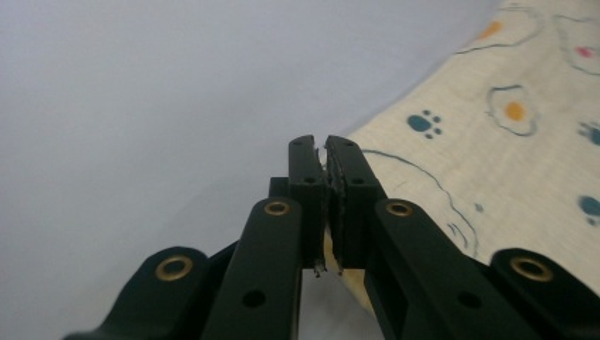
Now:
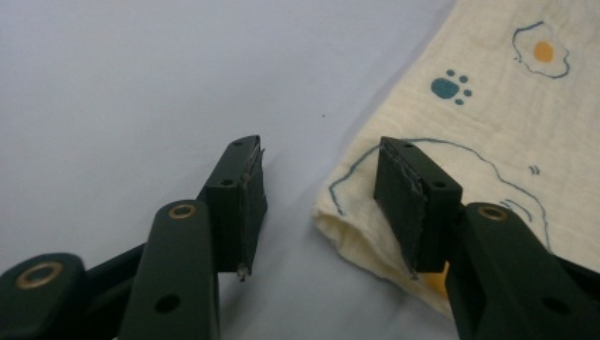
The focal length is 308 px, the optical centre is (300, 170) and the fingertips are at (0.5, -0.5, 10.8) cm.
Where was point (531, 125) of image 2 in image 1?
[485, 170]
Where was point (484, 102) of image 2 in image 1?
[450, 141]
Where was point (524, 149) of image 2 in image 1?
[475, 189]
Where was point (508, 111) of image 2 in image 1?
[469, 154]
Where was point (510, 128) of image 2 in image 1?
[467, 168]
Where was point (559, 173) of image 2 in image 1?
[498, 215]
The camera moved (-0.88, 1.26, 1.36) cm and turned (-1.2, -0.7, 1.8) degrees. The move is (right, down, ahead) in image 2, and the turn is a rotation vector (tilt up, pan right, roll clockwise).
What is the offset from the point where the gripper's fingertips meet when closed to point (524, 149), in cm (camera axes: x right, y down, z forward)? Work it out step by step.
Same point in image 1: (475, 189)
Lens distortion: small
Without the rotation = (475, 189) rotated by (1.2, 0.7, -1.8) degrees = (480, 177)
Parallax in x = 480 - 524 = -44 px
Pixels from centre = 480 - 300 = 180 px
Depth = (focal length * move right - pixels from centre * move ahead) / parallax = (308 * (-0.88) - 180 * 1.36) / (-44) = (-271.04 - 244.8) / (-44) = -515.84 / (-44) = 11.7 cm
Right of the camera = (x - centre x) * depth / focal length = (524 - 300) * 11.7 / 308 = 8.5 cm
Down from the camera = (y - centre y) * depth / focal length = (149 - 170) * 11.7 / 308 = -0.8 cm
Offset = (right, down, depth) - fingertips = (8.5, -0.8, 11.7) - (0.5, -0.5, 10.8) = (8.0, -0.3, 0.9) cm
Between the fingers? no
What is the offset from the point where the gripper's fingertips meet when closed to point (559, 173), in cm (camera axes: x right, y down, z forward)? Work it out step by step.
Same point in image 1: (498, 215)
Lens distortion: small
Without the rotation = (498, 215) rotated by (1.2, 0.7, -1.8) degrees = (504, 202)
Parallax in x = 504 - 559 = -55 px
Pixels from centre = 504 - 300 = 204 px
Depth = (focal length * move right - pixels from centre * move ahead) / parallax = (308 * (-0.88) - 204 * 1.36) / (-55) = (-271.04 - 277.44) / (-55) = -548.48 / (-55) = 10.0 cm
Right of the camera = (x - centre x) * depth / focal length = (559 - 300) * 10.0 / 308 = 8.4 cm
Down from the camera = (y - centre y) * depth / focal length = (173 - 170) * 10.0 / 308 = 0.1 cm
Offset = (right, down, depth) - fingertips = (8.4, 0.1, 10.0) - (0.5, -0.5, 10.8) = (7.9, 0.6, -0.8) cm
Between the fingers? no
